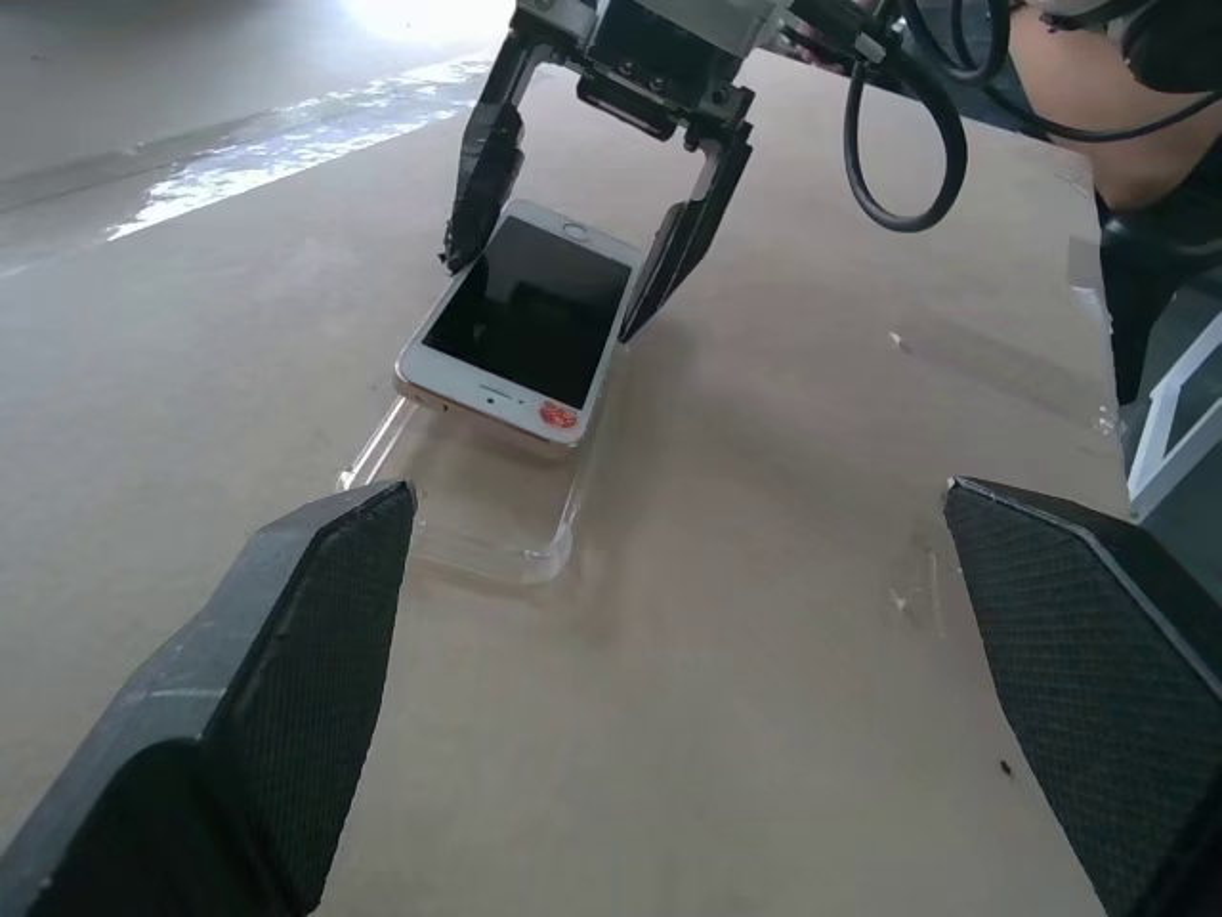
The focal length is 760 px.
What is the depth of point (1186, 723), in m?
0.060
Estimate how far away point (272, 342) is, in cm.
21.8
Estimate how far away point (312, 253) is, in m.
0.258
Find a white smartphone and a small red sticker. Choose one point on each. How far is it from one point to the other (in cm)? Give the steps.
White smartphone: at (510, 352), depth: about 22.2 cm
Small red sticker: at (558, 415), depth: about 20.7 cm
Gap in the image plane: about 2.5 cm
Depth gap = 22.2 - 20.7 = 1.5 cm
Distance = sqrt(gap in the image plane^2 + depth gap^2) = sqrt(2.5^2 + 1.5^2) = 2.9 cm
